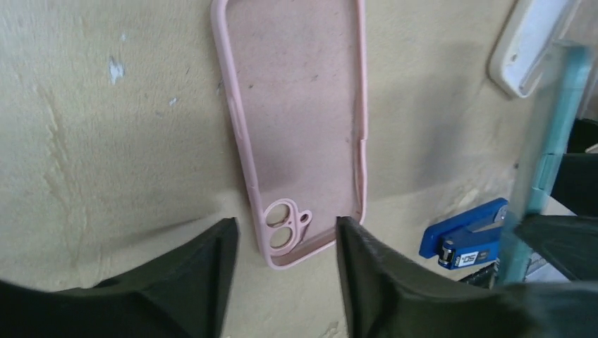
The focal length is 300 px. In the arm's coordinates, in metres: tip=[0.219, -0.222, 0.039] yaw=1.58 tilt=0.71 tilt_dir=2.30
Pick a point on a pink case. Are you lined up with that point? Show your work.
Pink case: pixel (295, 77)
Where the gripper would land if lowered vertically: (262, 200)
Error right in the image ≈ 0.021 m
Error up in the image ≈ 0.066 m
Image right, in the arm's axes = (cos(yaw), sin(yaw)) = (cos(1.58), sin(1.58)) = (-0.009, 1.000)
Image up, in the arm's axes = (-sin(yaw), cos(yaw)) = (-1.000, -0.009)
Move = error right * image right + error up * image up = 0.021 * (-0.009, 1.000) + 0.066 * (-1.000, -0.009) = (-0.066, 0.020) m
Goal = tip + move = (0.219, -0.222) + (-0.066, 0.020) = (0.153, -0.202) m
Distance to move = sqrt((-0.066)^2 + 0.020^2) = 0.069 m
Lined up (within 0.02 m)? 0.069 >= 0.02, so no
